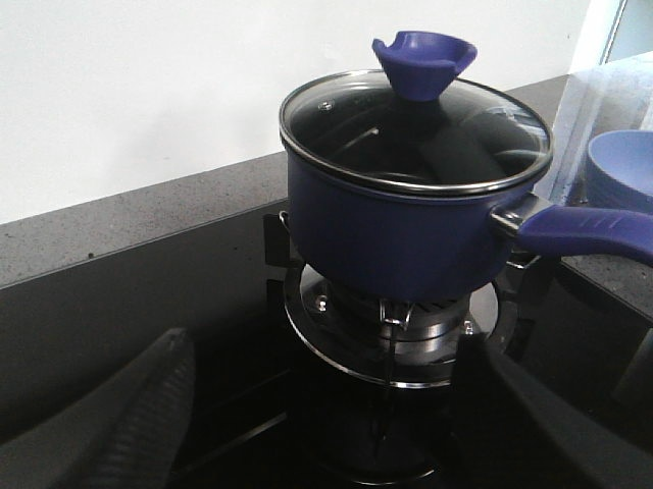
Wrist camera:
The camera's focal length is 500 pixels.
Comparing the spot at pixel 473,357 and the spot at pixel 532,348, the smaller distance from the camera belongs to the spot at pixel 473,357.
Measured point to point, the spot at pixel 441,364 and the spot at pixel 412,464 are 0.070m apart.
Behind the spot at pixel 412,464, at a greater camera distance, sits the spot at pixel 441,364, by 0.047m.
The camera sees the spot at pixel 115,341 at a depth of 0.357m.
The 3D distance between the spot at pixel 536,390 and the spot at pixel 585,429 comes to 0.011m.
The 3D distance between the spot at pixel 473,357 and the spot at pixel 532,348 comes to 0.297m.
The depth at the spot at pixel 585,429 is 0.075m.
